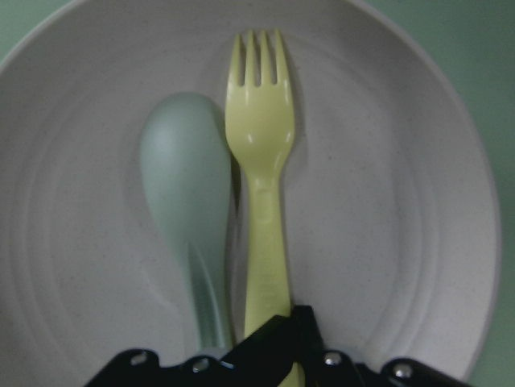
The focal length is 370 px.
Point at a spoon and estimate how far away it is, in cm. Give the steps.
Pixel: (185, 185)
Edges: (173, 96), (218, 349)
Apparent span = √((218 − 173)² + (349 − 96)²) = 257 px
True span ≈ 10.4 cm
Depth = focal length × true span / apparent span = 370 × 10.4 / 257 = 15.0 cm
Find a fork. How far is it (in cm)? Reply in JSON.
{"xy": [261, 161], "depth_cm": 14.5}
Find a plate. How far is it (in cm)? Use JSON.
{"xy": [386, 201], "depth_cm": 15.6}
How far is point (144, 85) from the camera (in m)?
0.151
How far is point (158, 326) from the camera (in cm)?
15.6
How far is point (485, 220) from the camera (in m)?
0.136
